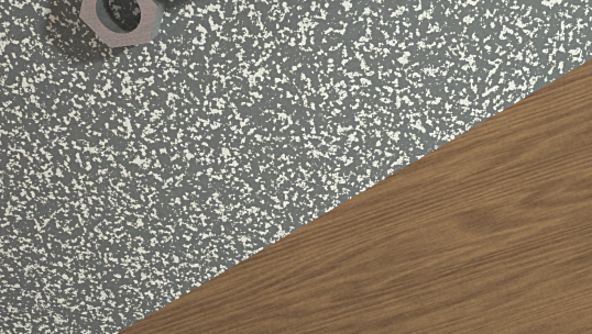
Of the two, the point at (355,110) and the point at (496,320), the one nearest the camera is the point at (355,110).
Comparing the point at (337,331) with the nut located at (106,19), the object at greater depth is the point at (337,331).
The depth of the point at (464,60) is 34cm.
